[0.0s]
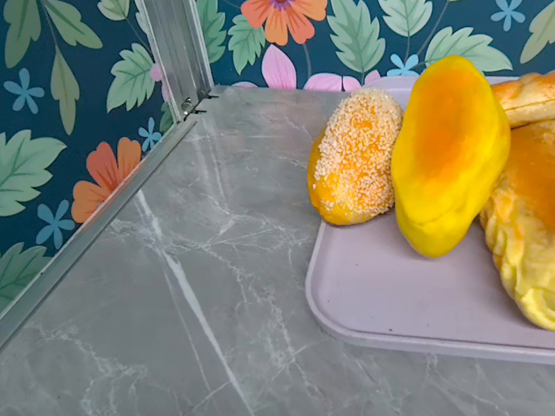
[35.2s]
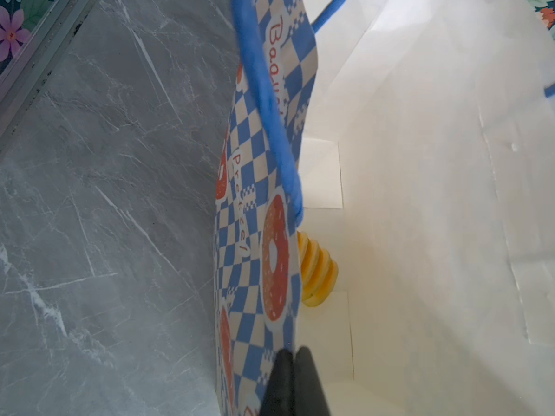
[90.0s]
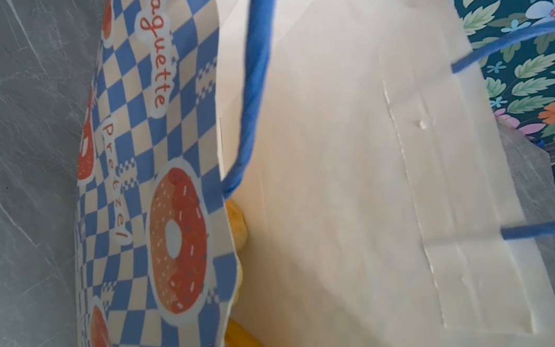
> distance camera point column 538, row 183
82.5 cm
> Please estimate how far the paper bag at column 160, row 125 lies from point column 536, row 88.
90.9 cm
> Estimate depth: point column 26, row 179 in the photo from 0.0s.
35.2 cm
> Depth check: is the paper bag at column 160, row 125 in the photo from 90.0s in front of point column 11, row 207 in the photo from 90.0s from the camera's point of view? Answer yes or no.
yes
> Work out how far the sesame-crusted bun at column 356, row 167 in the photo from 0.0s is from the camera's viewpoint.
27.8 cm
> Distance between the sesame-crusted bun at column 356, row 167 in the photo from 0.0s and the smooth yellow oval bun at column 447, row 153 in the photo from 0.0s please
5.8 cm
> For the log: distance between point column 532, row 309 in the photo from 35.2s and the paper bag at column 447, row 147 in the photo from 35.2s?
11.0 cm
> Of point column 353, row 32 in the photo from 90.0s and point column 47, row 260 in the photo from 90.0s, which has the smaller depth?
point column 353, row 32 in the photo from 90.0s
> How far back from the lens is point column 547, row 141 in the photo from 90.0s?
95.9 cm
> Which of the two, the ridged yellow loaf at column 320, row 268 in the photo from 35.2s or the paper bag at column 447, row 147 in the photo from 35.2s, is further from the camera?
the ridged yellow loaf
